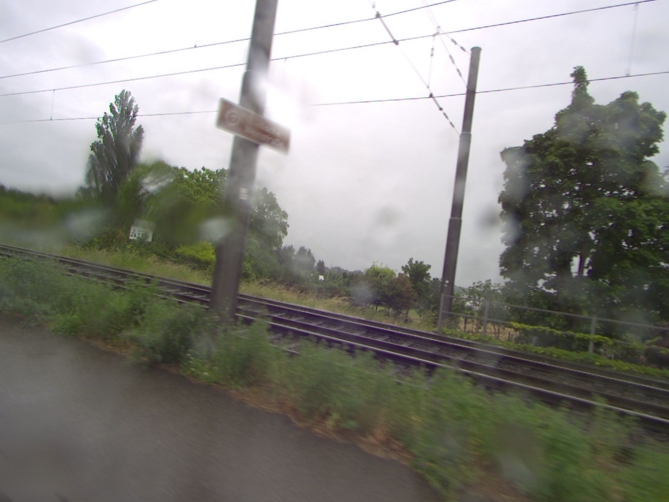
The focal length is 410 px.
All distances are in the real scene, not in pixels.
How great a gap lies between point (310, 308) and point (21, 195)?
7971cm

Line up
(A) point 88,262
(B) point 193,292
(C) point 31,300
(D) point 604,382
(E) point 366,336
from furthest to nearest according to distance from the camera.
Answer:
(A) point 88,262 > (B) point 193,292 > (E) point 366,336 > (D) point 604,382 > (C) point 31,300

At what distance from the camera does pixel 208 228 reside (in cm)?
3725

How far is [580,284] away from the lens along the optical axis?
12.4m

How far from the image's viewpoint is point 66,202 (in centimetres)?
6506

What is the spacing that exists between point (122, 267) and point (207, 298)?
8.00 metres

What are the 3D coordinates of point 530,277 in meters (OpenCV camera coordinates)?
(5.85, 0.75, 12.20)

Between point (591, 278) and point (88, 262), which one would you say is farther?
point (88, 262)

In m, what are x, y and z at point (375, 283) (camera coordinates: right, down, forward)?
(3.27, 2.45, 32.45)

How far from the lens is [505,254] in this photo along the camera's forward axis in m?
13.1

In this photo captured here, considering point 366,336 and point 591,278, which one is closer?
point 366,336

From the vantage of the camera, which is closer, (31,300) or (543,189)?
(31,300)

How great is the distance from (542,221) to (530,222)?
2.73 m

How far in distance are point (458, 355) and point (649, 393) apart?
3.59 m

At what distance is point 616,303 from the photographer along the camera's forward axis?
12752 millimetres

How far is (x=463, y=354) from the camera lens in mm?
9406

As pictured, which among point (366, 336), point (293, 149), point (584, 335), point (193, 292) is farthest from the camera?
point (193, 292)

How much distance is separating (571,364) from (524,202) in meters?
4.95

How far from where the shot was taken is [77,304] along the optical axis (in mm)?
5203

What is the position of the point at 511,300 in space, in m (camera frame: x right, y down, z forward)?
(5.59, 1.52, 12.87)

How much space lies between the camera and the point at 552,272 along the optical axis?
12539 millimetres

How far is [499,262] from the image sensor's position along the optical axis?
13.2 meters

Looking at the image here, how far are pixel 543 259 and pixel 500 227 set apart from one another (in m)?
2.87
